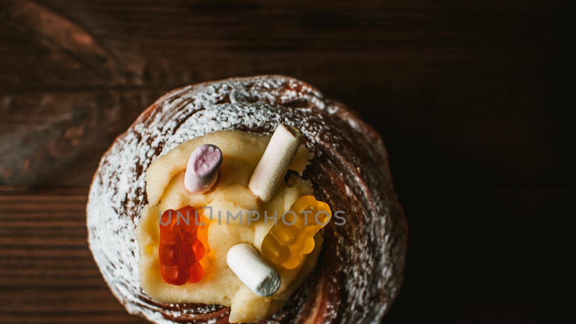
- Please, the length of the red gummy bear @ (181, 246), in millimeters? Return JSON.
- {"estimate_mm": 19}
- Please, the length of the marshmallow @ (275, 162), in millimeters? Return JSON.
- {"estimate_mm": 20}
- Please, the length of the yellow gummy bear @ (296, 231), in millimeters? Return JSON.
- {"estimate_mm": 20}
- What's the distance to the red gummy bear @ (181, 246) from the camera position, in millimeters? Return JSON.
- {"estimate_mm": 174}
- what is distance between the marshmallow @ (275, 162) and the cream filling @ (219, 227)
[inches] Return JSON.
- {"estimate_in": 0.9}
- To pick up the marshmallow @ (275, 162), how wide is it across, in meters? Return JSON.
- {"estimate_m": 0.007}
